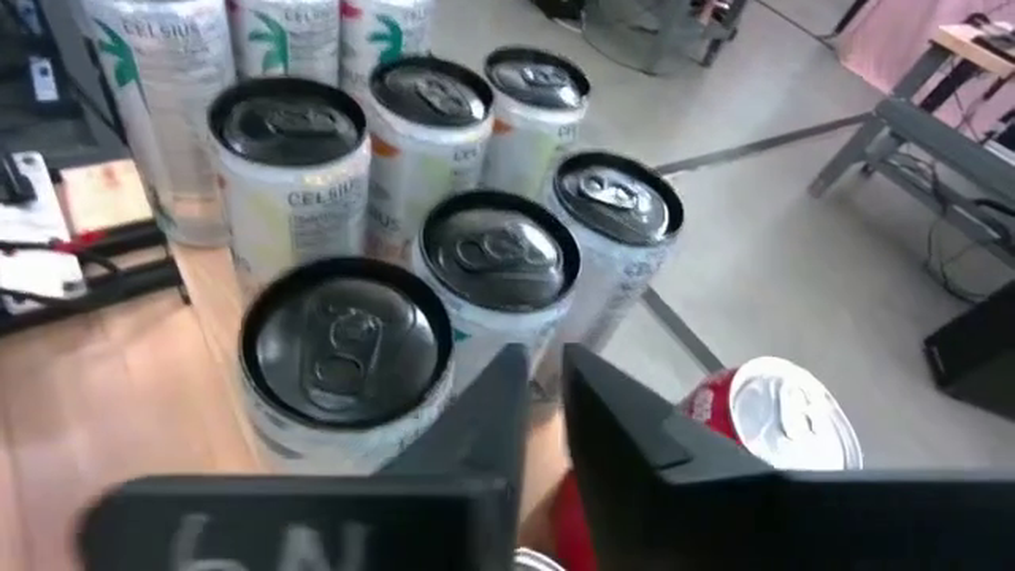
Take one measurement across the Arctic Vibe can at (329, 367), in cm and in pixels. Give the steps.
Actual span ≈ 5.2 cm
Edges: (240, 367), (451, 367)
Span in the image = 451 - 240 = 211 px
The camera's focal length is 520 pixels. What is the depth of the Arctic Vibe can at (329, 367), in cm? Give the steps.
Depth = focal length × actual span / span in the image = 520 × 5.2 / 211 = 12.8 cm
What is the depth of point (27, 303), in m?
0.401
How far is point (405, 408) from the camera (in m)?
0.129
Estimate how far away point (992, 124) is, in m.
2.383
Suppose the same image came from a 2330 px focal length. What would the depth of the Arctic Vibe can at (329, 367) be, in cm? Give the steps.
Depth = focal length × actual span / span in the image = 2330 × 5.2 / 211 = 57.4 cm
